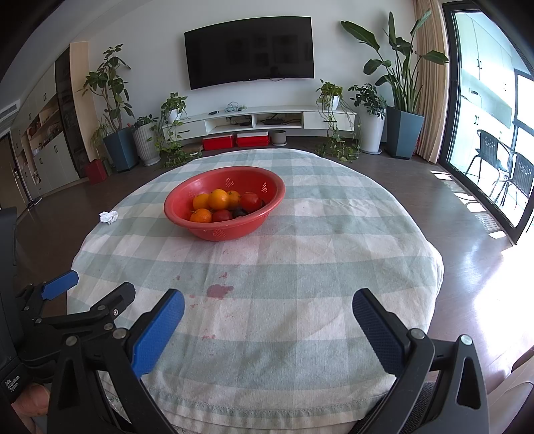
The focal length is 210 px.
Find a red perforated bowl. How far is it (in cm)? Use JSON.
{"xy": [240, 178], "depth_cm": 39.2}
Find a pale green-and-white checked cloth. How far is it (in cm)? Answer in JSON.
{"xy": [279, 353], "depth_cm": 17.8}
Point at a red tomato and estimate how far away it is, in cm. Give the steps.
Position in the image: (223, 214)
Opposite edges: (211, 216), (232, 214)
Apparent size = √((232 - 211)² + (216 - 214)²) = 21 px
Physical size ≈ 3.4 cm
Distance = focal length × physical size / apparent size = 210 × 3.4 / 21 = 34.0 cm
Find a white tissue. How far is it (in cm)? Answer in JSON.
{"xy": [106, 217], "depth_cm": 35.8}
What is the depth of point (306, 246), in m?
0.29
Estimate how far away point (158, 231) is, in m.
0.34
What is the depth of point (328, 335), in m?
0.19
